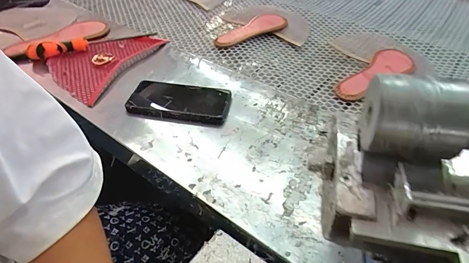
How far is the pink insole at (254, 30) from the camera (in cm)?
76.8
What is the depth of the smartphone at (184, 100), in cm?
52.2
